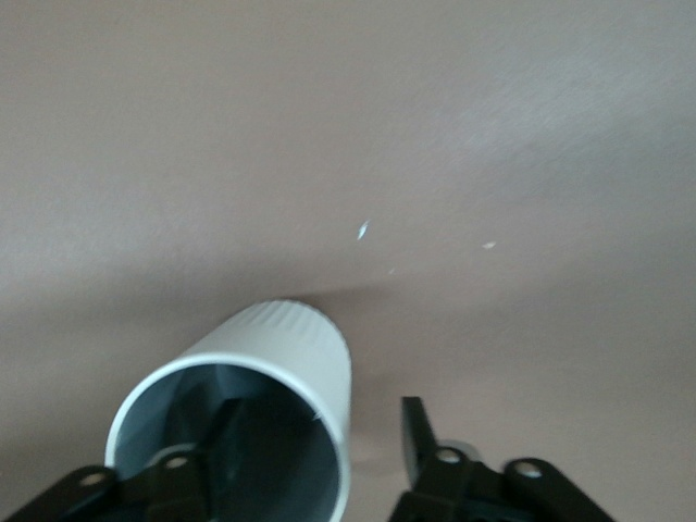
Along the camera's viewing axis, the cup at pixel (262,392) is 8 in out.
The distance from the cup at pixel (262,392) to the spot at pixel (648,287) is 8 in.
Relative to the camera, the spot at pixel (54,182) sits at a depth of 8 in.
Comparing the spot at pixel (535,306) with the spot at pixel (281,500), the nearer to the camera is the spot at pixel (281,500).
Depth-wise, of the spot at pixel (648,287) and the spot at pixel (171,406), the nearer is the spot at pixel (171,406).
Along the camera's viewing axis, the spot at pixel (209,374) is 8 in out.
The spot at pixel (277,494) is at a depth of 7 in.
